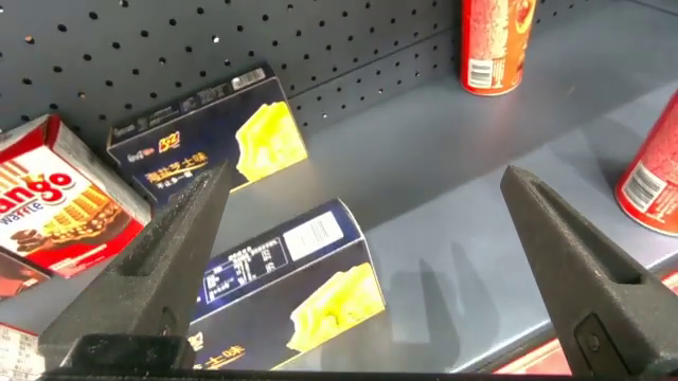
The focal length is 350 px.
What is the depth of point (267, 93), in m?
0.327
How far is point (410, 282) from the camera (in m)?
0.282
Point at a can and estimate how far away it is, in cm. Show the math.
Pixel: (495, 19)
Endpoints: (462, 46), (525, 48)
Size in the image = √((525 − 462)² + (48 − 46)²) = 63 px
Actual size ≈ 6.4 cm
Depth = focal length × actual size / size in the image = 350 × 6.4 / 63 = 35.6 cm
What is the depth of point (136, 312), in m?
0.069
